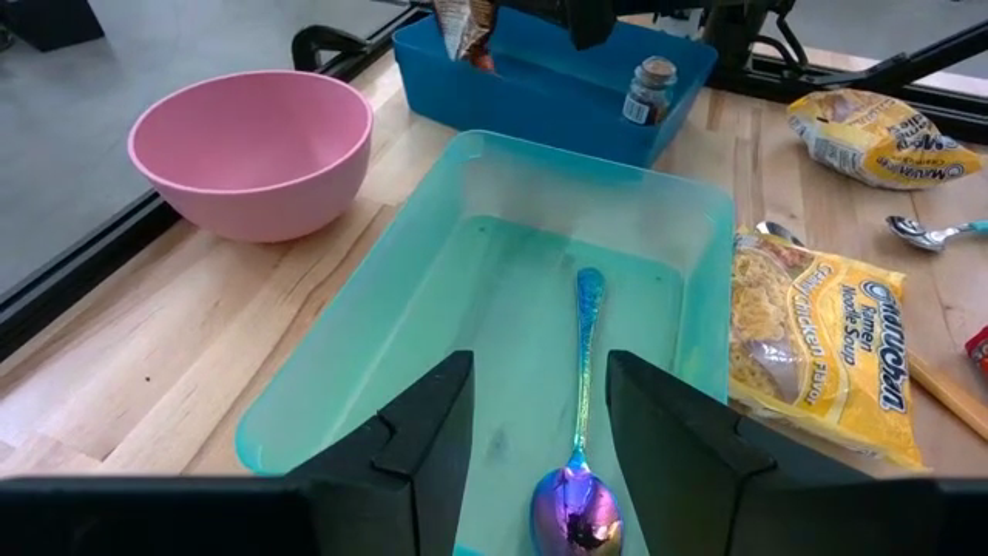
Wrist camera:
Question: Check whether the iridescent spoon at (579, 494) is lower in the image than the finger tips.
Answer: Yes.

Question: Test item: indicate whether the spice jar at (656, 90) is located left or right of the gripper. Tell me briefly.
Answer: Hmm, right.

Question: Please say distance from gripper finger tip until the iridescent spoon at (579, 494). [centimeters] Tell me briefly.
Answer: Close to 14.3 cm.

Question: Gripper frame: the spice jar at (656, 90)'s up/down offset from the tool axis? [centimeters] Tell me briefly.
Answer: Estimate: 6.5 cm up.

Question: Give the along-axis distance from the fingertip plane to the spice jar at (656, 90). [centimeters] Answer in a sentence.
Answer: It's 38.5 cm.

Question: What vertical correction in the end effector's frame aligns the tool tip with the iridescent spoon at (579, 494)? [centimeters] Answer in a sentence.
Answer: It's 11.3 cm down.

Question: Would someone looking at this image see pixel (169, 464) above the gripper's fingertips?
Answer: No.

